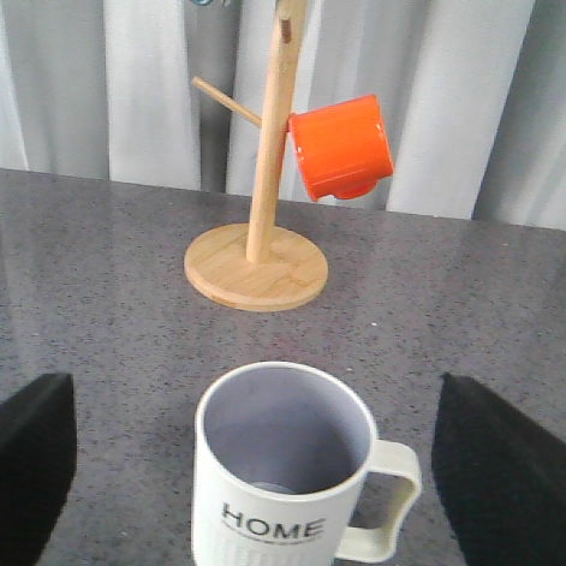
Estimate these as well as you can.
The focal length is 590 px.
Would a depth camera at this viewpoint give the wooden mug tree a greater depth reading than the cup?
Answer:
yes
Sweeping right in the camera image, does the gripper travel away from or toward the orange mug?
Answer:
toward
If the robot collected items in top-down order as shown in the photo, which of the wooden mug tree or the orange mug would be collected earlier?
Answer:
the orange mug
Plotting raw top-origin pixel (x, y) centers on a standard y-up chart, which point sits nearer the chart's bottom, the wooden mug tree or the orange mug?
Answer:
the orange mug
